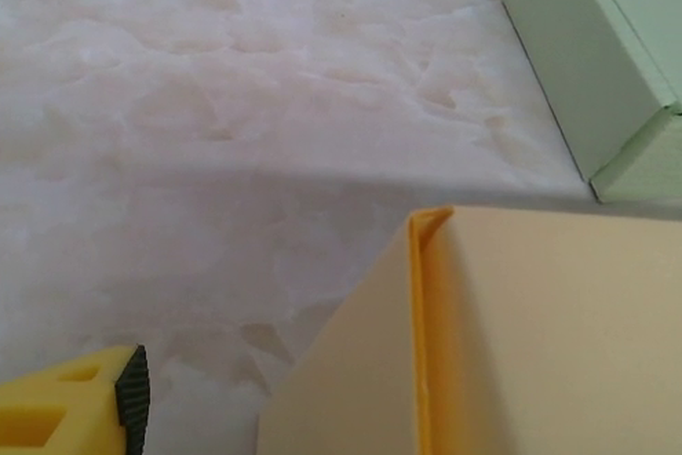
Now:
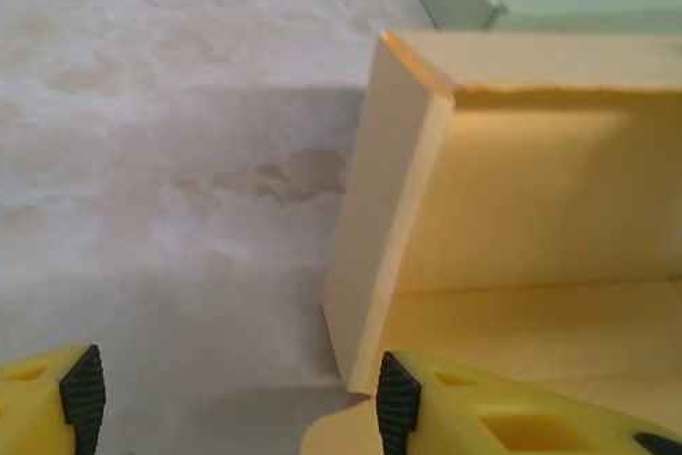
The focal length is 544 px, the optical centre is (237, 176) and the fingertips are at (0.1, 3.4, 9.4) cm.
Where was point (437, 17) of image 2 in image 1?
[555, 95]
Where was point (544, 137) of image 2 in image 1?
out of view
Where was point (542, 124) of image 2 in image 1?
out of view
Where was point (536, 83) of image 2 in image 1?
out of view
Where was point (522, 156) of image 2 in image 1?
out of view
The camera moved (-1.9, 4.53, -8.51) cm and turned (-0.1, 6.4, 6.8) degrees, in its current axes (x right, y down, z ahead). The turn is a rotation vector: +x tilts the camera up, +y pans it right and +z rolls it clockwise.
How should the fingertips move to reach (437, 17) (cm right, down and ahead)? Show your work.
In image 1: (555, 95)
Lens distortion: small
Corrected for the turn = (555, 95) rotated by (0.1, -6.4, -6.8) degrees = (467, 67)
Shift in y = 67 − 17 = 50 px
Pixels from centre = 67 − 176 = -109 px
Depth = (focal length × move down − pixels from centre × move ahead) ÷ shift = (544 × 4.53 − (-109) × (-8.51)) ÷ 50 = (2464.32 − 927.59) ÷ 50 = 1536.73 ÷ 50 = 30.7 cm
Right of the camera = (x − centre x) × depth ÷ focal length = (437 − 237) × 30.7 ÷ 544 = 11.3 cm
Down from the camera = (y − centre y) × depth ÷ focal length = (17 − 176) × 30.7 ÷ 544 = -9.0 cm
Offset = (right, down, depth) − fingertips = (11.3, -9.0, 30.7) − (0.1, 3.4, 9.4) = (11.2, -12.4, 21.3) cm
Between the fingers? no
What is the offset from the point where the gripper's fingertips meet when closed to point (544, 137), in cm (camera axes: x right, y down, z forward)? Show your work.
In image 1: out of view, so can't triangulate
Depth ≈ 16.8 cm
Right of the camera = (x − centre x) × depth ÷ focal length = (544 − 237) × 16.8 ÷ 544 = 9.5 cm
Down from the camera = (y − centre y) × depth ÷ focal length = (137 − 176) × 16.8 ÷ 544 = -1.2 cm
Offset = (right, down, depth) − fingertips = (9.5, -1.2, 16.8) − (0.1, 3.4, 9.4) = (9.4, -4.6, 7.4) cm
Between the fingers? no
